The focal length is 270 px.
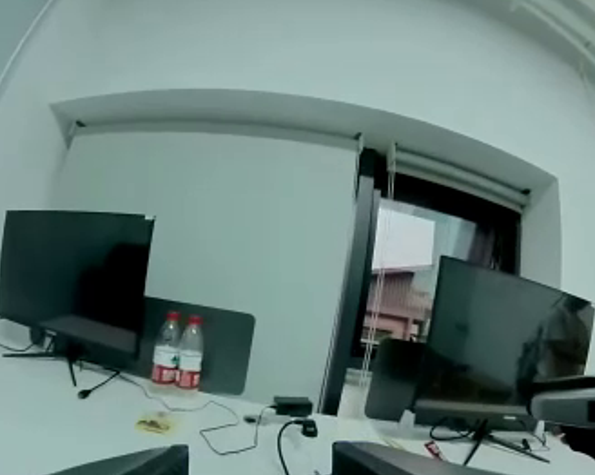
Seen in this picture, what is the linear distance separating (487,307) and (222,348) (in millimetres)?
667

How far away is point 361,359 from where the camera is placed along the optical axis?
99.1 centimetres

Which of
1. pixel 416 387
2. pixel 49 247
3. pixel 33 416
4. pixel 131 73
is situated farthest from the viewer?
pixel 131 73

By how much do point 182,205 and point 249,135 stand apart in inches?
14.78

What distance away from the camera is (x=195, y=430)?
0.42 meters

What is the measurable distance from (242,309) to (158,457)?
86.4 centimetres

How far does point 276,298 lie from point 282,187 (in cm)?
40.0

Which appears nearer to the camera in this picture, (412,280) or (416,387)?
(416,387)

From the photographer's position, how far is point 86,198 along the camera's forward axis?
0.96m

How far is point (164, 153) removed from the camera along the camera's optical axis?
1026 millimetres

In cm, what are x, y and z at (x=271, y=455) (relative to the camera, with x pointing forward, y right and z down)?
(39.2, -3.7, 39.3)

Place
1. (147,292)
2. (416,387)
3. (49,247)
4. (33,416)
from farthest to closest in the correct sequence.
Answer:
(147,292)
(49,247)
(416,387)
(33,416)

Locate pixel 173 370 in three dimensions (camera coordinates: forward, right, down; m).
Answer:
(0.569, -0.304, 0.320)

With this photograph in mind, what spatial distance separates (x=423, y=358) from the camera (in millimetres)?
545

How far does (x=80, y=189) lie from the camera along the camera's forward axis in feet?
3.17

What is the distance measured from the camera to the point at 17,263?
0.59 meters

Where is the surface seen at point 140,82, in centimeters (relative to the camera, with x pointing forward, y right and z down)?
(94.2, -57.0, -63.5)

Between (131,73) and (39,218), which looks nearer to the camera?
(39,218)

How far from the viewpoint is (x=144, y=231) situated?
1.943 ft

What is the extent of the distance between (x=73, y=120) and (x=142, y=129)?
38.4cm

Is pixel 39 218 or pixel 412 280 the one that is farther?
pixel 412 280

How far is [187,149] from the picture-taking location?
1.04 m

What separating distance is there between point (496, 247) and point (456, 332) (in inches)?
36.68
